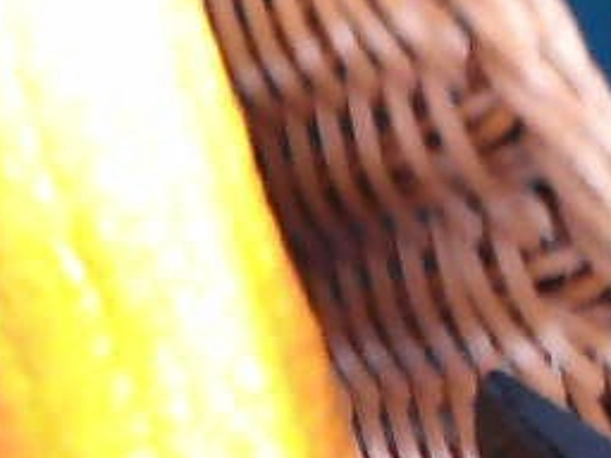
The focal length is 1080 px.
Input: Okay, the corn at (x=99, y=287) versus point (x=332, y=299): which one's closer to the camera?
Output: Closer: the corn at (x=99, y=287)
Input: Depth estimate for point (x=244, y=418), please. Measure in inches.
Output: About 4.8 inches.
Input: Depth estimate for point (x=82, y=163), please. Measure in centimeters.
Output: Point (x=82, y=163) sits about 11.1 centimeters away.
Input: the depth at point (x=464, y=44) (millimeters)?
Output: Roughly 130 millimeters from the viewpoint.
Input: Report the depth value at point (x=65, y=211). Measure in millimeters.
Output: I'd estimate 112 millimeters.
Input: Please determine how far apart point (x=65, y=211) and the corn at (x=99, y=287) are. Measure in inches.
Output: 0.4 inches
